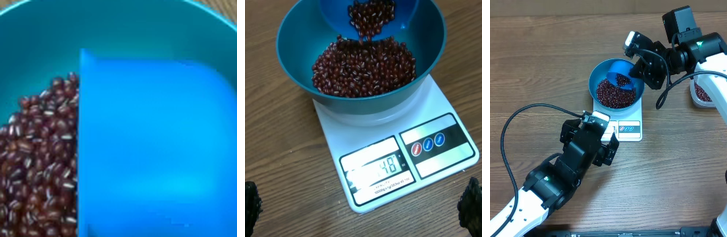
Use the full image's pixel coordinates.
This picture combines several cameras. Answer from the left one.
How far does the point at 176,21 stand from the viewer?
0.712 ft

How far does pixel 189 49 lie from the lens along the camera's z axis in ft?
0.747

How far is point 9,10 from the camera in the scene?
8.14 inches

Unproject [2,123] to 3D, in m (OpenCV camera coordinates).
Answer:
(-0.060, 0.003, 0.242)

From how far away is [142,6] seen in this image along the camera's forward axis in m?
0.217

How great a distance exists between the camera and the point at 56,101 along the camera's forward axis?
0.816ft

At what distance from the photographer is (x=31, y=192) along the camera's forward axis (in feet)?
0.748

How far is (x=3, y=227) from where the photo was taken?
0.226m

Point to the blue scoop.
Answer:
(165, 205)

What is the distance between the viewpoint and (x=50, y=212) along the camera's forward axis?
22.2 centimetres
